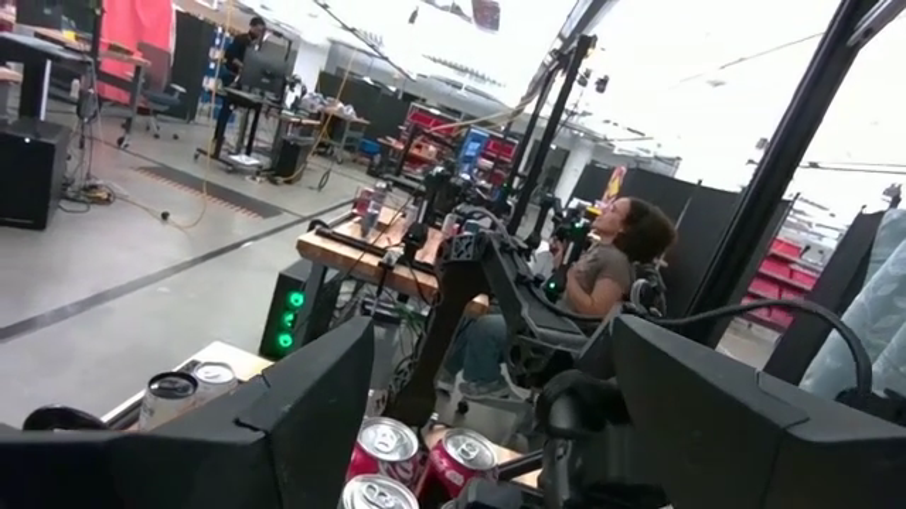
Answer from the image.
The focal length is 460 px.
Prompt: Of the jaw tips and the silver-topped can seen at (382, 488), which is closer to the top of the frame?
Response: the jaw tips

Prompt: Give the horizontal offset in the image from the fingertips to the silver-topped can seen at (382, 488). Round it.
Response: left by 6 cm

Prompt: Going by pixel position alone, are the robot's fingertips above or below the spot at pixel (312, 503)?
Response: above

